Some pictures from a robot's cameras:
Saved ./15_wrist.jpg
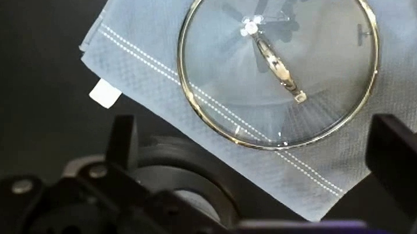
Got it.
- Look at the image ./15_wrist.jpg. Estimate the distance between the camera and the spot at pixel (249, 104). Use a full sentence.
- The spot at pixel (249, 104) appears at a camera distance of 0.578 metres.
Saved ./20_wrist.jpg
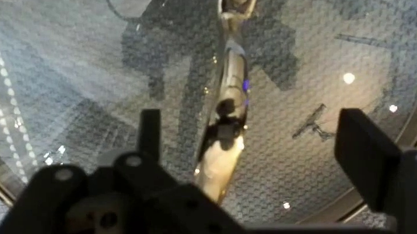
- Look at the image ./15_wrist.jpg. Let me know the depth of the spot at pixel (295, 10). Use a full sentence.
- The distance from the camera to the spot at pixel (295, 10) is 0.533 metres.
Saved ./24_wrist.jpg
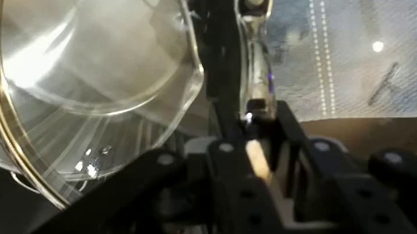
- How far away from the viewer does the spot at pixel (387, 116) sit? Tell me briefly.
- The spot at pixel (387, 116) sits 0.415 metres from the camera.
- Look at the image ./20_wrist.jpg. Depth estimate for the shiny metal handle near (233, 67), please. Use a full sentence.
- As far as I can tell, the shiny metal handle near (233, 67) is 0.146 metres from the camera.
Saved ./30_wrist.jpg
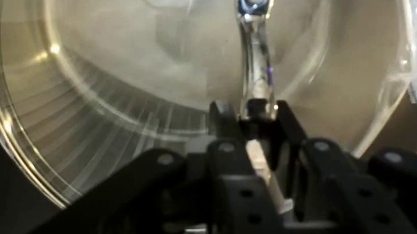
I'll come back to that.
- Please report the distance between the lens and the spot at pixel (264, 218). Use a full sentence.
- Looking through the camera, the spot at pixel (264, 218) is about 0.092 metres away.
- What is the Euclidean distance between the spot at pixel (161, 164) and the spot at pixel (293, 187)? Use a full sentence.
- distance from the spot at pixel (161, 164) to the spot at pixel (293, 187) is roughly 0.048 metres
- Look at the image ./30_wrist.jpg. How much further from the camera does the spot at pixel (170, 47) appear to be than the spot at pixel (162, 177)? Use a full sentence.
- The range offset of the spot at pixel (170, 47) beyond the spot at pixel (162, 177) is 0.231 metres.
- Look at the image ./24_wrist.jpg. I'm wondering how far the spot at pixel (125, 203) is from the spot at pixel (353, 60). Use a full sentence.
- The segment joining the spot at pixel (353, 60) and the spot at pixel (125, 203) has a length of 0.333 metres.
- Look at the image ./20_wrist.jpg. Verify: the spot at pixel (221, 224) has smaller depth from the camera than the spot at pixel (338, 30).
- yes
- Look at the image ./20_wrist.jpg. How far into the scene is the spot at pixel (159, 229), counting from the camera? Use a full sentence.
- The estimated depth of the spot at pixel (159, 229) from the camera is 0.098 metres.
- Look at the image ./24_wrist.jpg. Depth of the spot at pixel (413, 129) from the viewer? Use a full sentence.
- The camera's distance to the spot at pixel (413, 129) comes out to 0.420 metres.
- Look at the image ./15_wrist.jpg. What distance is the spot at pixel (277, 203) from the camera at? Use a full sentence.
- Looking through the camera, the spot at pixel (277, 203) is about 0.621 metres away.
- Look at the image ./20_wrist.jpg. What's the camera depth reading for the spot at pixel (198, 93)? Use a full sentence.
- The camera's distance to the spot at pixel (198, 93) comes out to 0.216 metres.
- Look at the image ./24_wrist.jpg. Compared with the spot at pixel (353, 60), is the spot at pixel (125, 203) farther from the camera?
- no
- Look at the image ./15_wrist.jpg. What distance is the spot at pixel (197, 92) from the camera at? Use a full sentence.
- The spot at pixel (197, 92) has a depth from the camera of 0.580 metres.
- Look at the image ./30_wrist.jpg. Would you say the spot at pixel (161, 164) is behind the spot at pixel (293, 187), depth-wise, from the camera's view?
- no
